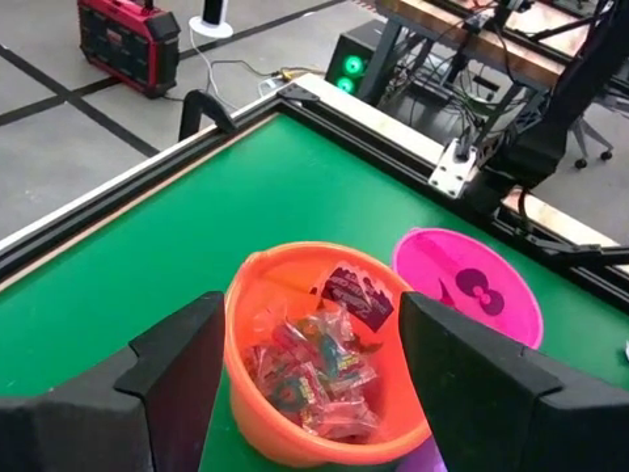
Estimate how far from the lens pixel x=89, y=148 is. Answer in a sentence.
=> That's 177 cm.
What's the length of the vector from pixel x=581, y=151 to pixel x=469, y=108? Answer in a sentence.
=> I'd say 113 cm.
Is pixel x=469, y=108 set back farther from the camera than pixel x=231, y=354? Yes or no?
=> yes
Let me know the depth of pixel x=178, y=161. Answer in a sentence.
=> Its depth is about 56 cm.
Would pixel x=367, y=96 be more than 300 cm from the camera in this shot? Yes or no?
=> no
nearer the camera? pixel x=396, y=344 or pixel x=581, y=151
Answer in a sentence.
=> It's pixel x=396, y=344.
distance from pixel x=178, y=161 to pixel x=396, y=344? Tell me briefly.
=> Just about 37 cm.
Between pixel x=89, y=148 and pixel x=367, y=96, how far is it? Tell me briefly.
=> Roughly 129 cm.
